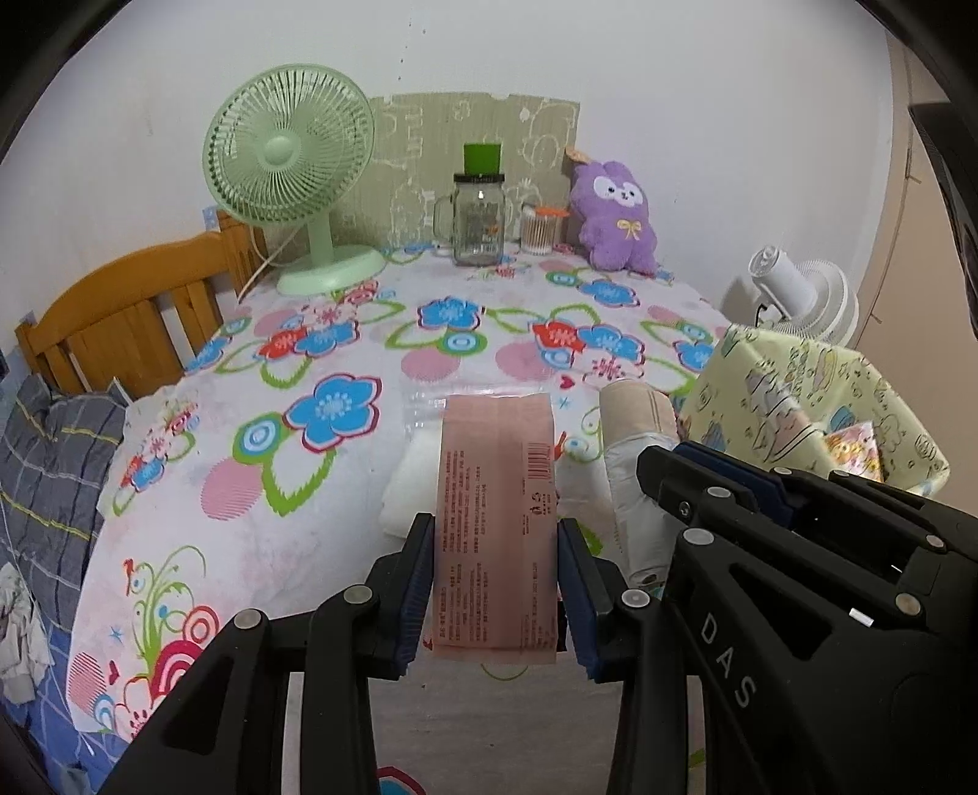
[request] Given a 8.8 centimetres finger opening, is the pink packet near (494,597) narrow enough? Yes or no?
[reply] yes
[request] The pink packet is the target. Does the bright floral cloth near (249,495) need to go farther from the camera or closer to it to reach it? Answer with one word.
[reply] closer
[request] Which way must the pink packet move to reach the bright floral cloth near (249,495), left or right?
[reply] left
